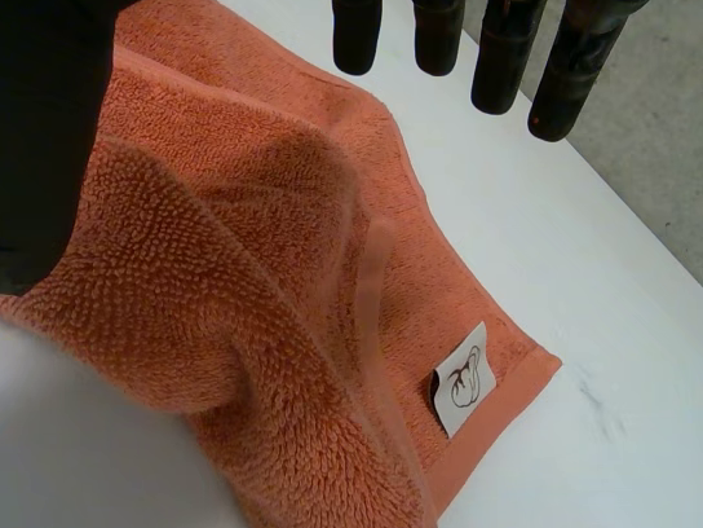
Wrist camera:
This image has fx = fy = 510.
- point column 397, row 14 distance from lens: 51 centimeters
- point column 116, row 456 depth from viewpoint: 14 centimeters
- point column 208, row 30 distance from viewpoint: 27 centimeters
